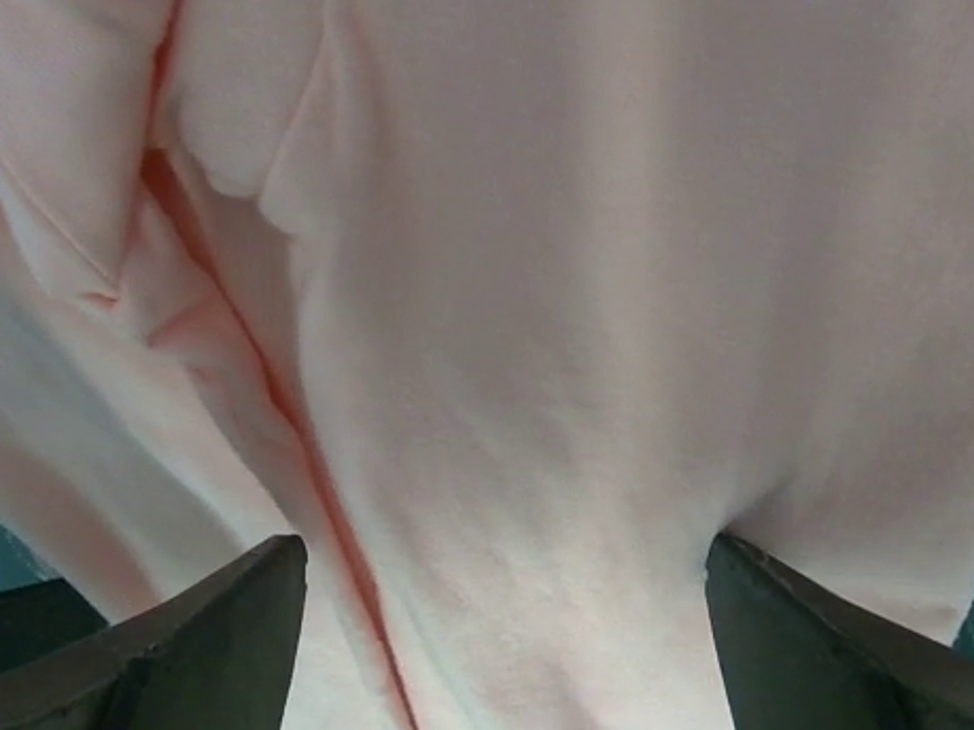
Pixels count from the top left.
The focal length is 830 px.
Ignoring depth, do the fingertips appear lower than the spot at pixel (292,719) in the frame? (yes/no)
No
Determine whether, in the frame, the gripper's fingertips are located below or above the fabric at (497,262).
Below
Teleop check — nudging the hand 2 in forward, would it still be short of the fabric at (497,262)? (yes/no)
No
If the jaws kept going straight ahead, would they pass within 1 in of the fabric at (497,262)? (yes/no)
No
